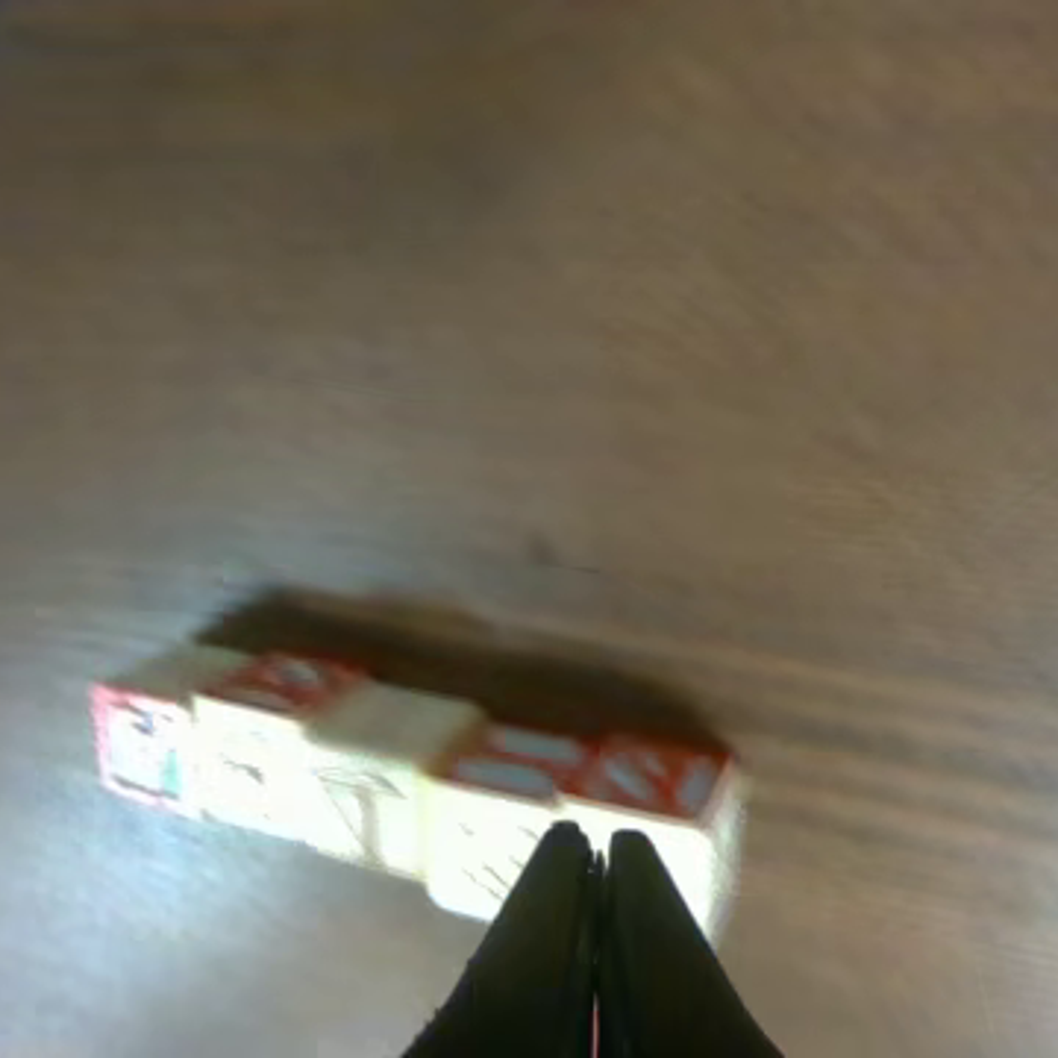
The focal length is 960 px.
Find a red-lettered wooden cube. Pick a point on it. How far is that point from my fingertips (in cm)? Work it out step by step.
Where the fingertips would meet: at (589, 876), depth ≈ 9.5 cm
Red-lettered wooden cube: at (139, 709), depth ≈ 22.2 cm
Forward = object depth − fingertip depth = 22.2 − 9.5 = 12.7 cm
Right of the fingertips ≈ -10.6 cm
Down from the fingertips ≈ 0.8 cm
Total distance = √(forward² + right² + down²) = √(12.7² + (-10.6)² + 0.8²) = 16.6 cm
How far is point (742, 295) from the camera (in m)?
0.180
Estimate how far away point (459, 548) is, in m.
0.216
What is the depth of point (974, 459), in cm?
17.2
